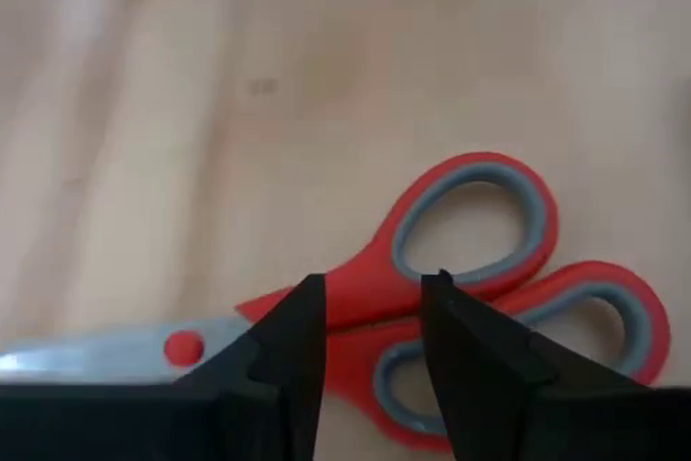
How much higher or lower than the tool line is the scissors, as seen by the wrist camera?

0.2 centimetres up

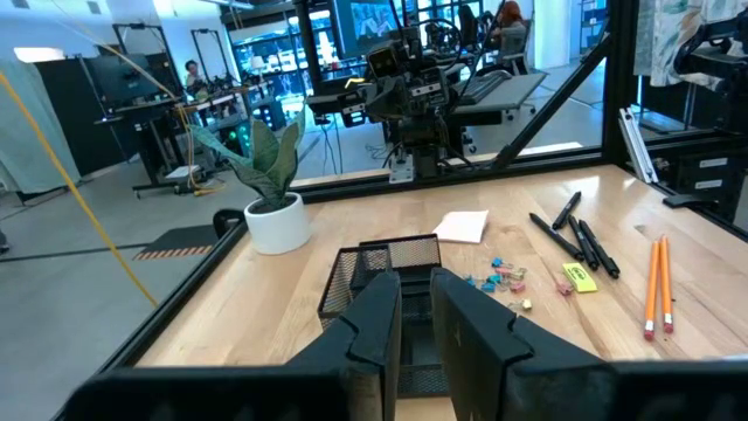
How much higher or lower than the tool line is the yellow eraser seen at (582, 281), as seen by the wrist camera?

15.9 centimetres down

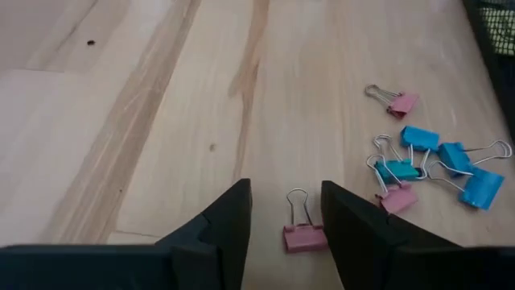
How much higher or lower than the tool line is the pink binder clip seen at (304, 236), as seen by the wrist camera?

1.1 centimetres down

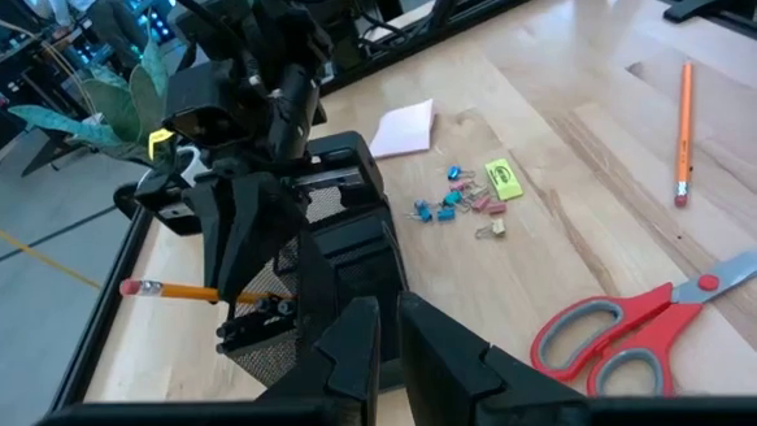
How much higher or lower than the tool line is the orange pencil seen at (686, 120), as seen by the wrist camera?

2.6 centimetres up

